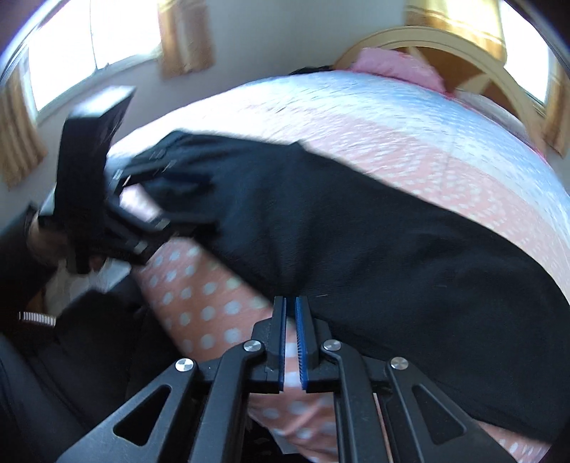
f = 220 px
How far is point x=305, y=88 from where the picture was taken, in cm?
57.4

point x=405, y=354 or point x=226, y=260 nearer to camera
point x=405, y=354

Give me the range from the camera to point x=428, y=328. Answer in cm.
11.1

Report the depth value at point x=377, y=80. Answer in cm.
81.7

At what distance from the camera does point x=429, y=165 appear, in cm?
25.4

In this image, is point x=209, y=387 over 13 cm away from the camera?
Nope

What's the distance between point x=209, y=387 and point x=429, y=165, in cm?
34.5

